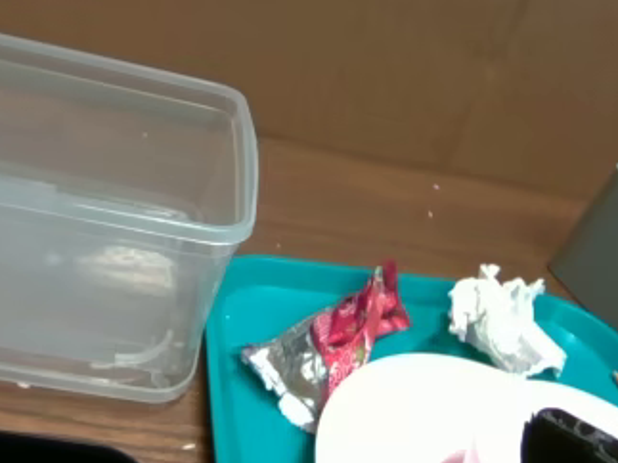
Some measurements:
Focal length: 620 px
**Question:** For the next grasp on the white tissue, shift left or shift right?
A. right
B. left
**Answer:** A. right

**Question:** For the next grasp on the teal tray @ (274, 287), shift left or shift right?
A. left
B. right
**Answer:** B. right

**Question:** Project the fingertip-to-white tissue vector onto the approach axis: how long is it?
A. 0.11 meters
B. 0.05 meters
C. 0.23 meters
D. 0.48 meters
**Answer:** C. 0.23 meters

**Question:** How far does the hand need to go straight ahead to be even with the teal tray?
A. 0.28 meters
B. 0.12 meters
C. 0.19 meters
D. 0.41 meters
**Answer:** A. 0.28 meters

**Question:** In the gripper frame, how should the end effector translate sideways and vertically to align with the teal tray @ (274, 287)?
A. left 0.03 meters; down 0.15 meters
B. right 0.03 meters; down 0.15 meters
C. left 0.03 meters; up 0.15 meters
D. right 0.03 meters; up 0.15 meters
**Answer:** B. right 0.03 meters; down 0.15 meters

